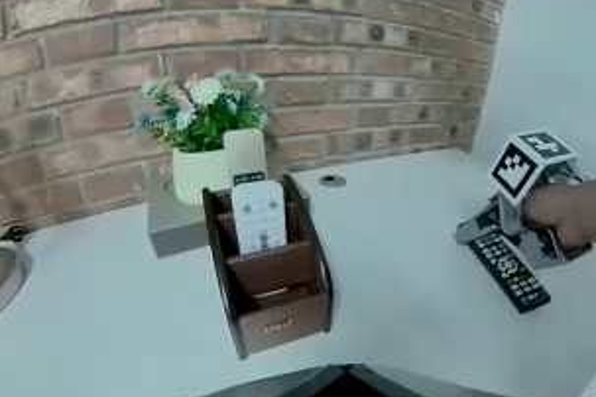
1. The white remote control: how wide?
1.9 in
2. What is the true 3D distance from the black remote at [492, 248] to the white remote control at [260, 199]?
13.7 in
3. Can you tell me which is farther away, the white remote control or the black remote?
the black remote
